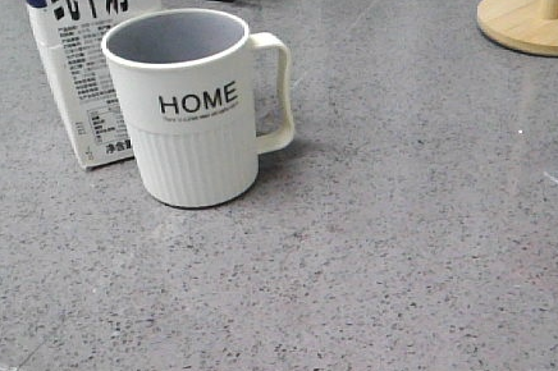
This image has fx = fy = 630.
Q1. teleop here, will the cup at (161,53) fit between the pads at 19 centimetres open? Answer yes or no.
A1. yes

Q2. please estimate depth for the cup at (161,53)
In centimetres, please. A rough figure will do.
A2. 39 centimetres

